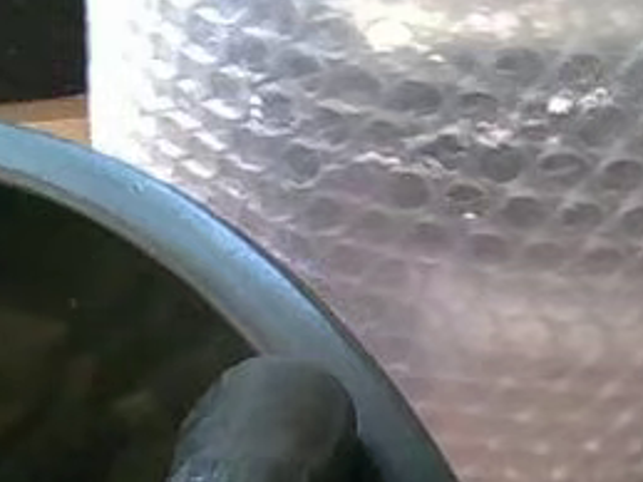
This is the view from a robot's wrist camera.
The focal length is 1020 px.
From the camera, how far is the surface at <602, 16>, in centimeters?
14.6

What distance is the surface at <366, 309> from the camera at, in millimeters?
186

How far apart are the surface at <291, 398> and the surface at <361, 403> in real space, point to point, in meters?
0.018

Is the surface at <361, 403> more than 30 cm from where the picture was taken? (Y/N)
N

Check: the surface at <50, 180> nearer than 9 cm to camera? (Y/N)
N

